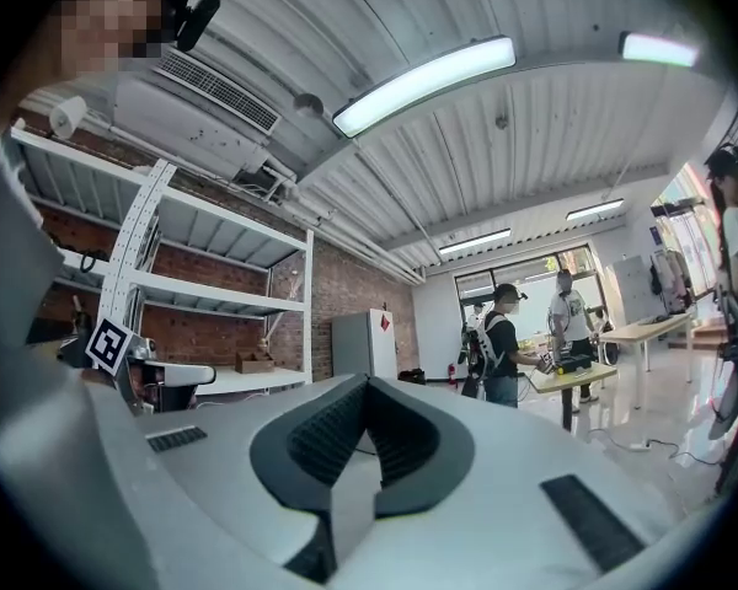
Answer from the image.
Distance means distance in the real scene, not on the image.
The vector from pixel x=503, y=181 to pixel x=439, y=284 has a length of 291 centimetres.
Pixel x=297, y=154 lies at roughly 141 centimetres from the camera.
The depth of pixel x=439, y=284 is 444 centimetres.
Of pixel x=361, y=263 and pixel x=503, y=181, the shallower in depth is pixel x=503, y=181.
